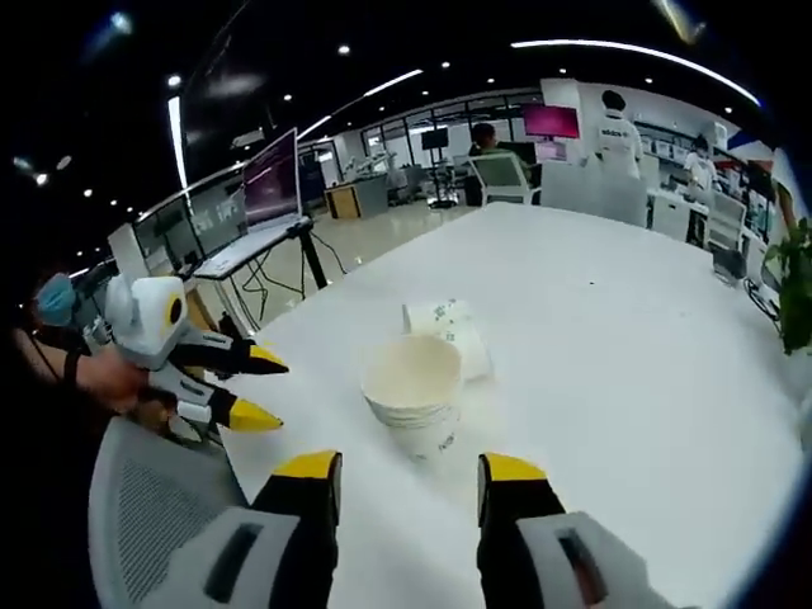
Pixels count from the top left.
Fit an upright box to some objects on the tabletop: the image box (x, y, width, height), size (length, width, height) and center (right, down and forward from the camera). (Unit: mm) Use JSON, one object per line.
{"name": "white paper cup", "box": [362, 335, 100, 124], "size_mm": [69, 65, 109], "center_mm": [14, 92, 212]}

